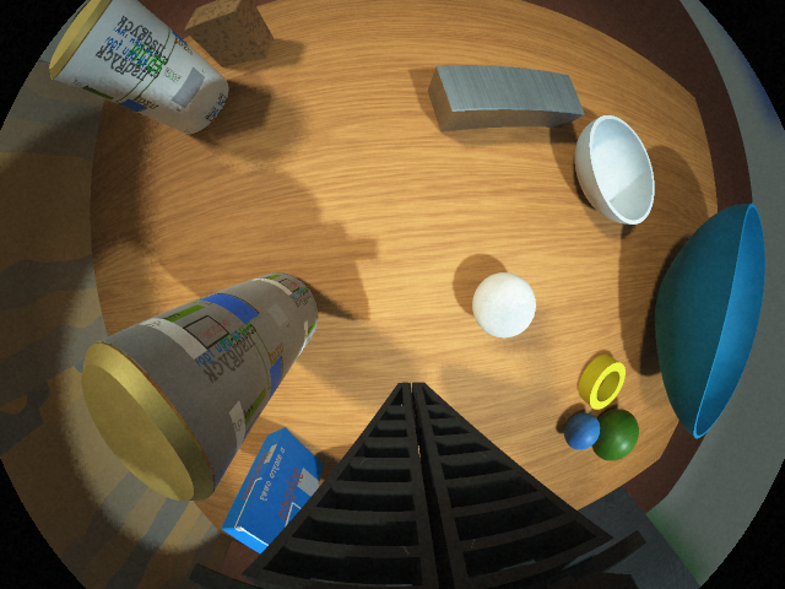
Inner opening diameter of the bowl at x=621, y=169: 3.0in
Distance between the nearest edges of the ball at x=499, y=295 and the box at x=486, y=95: 3.8in
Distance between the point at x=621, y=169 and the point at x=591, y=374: 7.1in
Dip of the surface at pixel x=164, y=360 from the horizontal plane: 90°
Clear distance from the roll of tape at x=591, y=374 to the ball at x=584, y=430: 0.3in
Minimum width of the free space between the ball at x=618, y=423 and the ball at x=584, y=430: 0.3in
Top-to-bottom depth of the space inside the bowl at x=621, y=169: 1.2in
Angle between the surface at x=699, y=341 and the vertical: 11°
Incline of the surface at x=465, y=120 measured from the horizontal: 90°
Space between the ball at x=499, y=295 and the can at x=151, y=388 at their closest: 3.8in
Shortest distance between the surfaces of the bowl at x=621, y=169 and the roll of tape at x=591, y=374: 4.7in
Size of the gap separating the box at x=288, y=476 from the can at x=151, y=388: 2.9in
